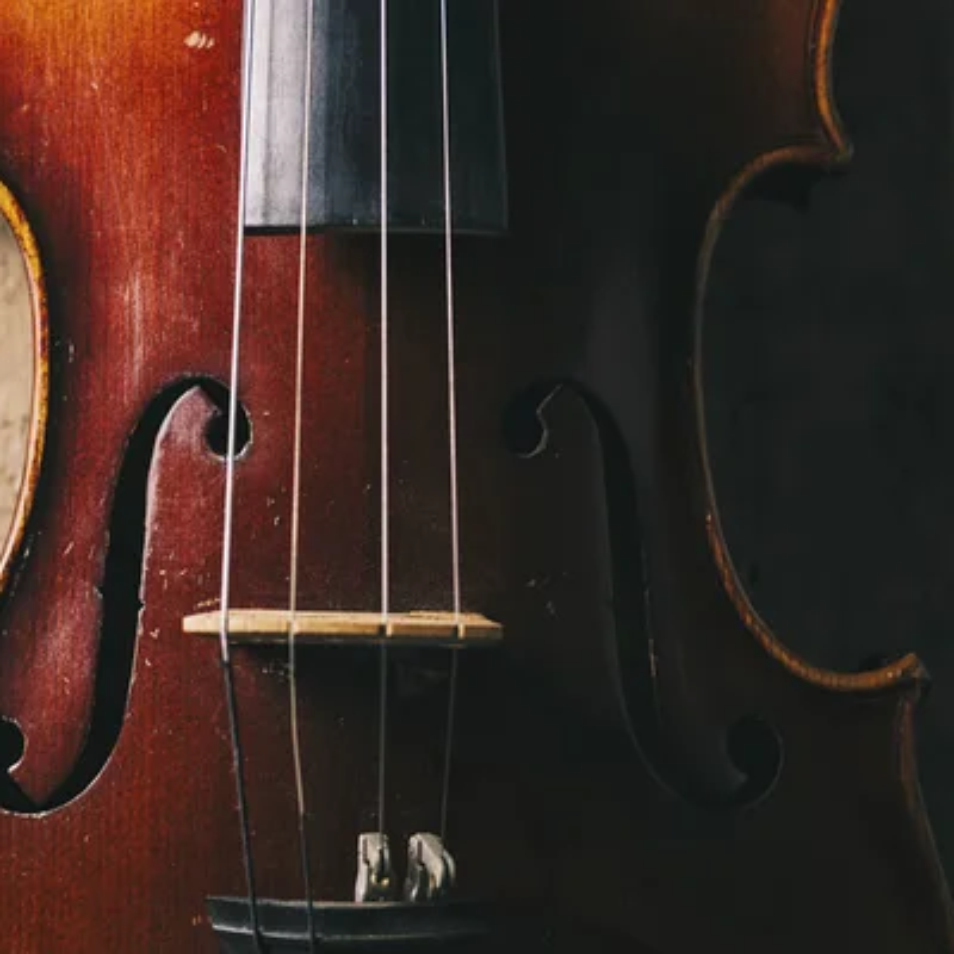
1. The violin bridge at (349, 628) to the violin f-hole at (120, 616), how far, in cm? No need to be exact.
roughly 4 cm
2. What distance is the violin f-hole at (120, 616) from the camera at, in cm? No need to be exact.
roughly 38 cm
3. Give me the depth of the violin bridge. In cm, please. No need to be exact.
roughly 36 cm
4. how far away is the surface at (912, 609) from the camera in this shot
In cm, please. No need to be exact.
roughly 48 cm
